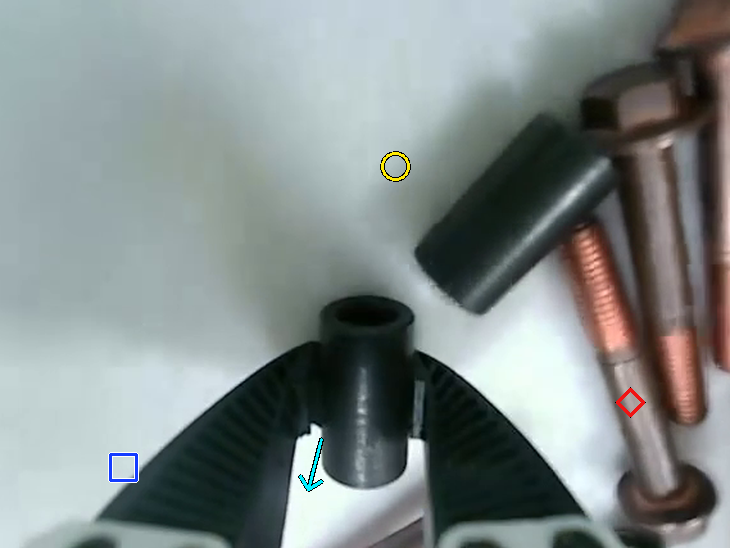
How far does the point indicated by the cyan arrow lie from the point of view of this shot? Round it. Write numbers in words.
thirteen centimetres

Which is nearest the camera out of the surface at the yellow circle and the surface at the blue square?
the surface at the yellow circle

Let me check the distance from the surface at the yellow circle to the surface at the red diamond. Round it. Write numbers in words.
seven centimetres

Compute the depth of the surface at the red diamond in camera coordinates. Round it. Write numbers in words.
twelve centimetres

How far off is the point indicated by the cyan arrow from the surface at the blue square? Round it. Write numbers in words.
four centimetres

